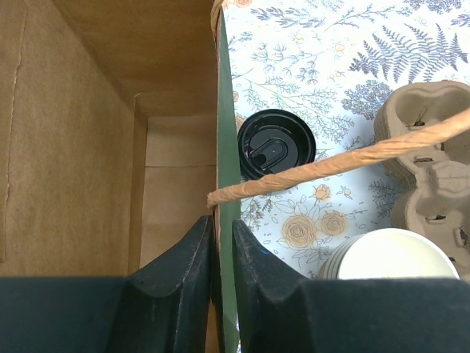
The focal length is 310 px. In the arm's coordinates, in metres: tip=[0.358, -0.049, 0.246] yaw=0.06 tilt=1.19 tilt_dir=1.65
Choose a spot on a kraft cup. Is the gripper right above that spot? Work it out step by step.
Kraft cup: pixel (383, 253)
Spot straight below the gripper: (221, 225)
Offset right in the image ≈ 0.119 m
Offset up in the image ≈ -0.003 m
Image right, in the arm's axes = (cos(yaw), sin(yaw)) = (cos(0.06), sin(0.06)) = (0.998, 0.060)
Image up, in the arm's axes = (-sin(yaw), cos(yaw)) = (-0.060, 0.998)
Move = offset right × image right + offset up × image up = 0.119 × (0.998, 0.060) + (-0.003) × (-0.060, 0.998) = (0.119, 0.004) m
New position = tip + move = (0.358, -0.049) + (0.119, 0.004) = (0.477, -0.045) m
Distance to move = √(0.119² + 0.004²) = 0.119 m
Lined up (within 0.02 m)? 0.119 ≥ 0.02, so no
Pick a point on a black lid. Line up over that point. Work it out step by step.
Black lid: pixel (276, 141)
Spot straight below the gripper: (221, 225)
Offset right in the image ≈ 0.053 m
Offset up in the image ≈ 0.134 m
Image right, in the arm's axes = (cos(yaw), sin(yaw)) = (cos(0.06), sin(0.06)) = (0.998, 0.060)
Image up, in the arm's axes = (-sin(yaw), cos(yaw)) = (-0.060, 0.998)
Move = offset right × image right + offset up × image up = 0.053 × (0.998, 0.060) + 0.134 × (-0.060, 0.998) = (0.045, 0.137) m
New position = tip + move = (0.358, -0.049) + (0.045, 0.137) = (0.403, 0.088) m
Distance to move = √(0.045² + 0.137²) = 0.144 m
Lined up to begin with (within 0.02 m)? 0.144 ≥ 0.02, so no
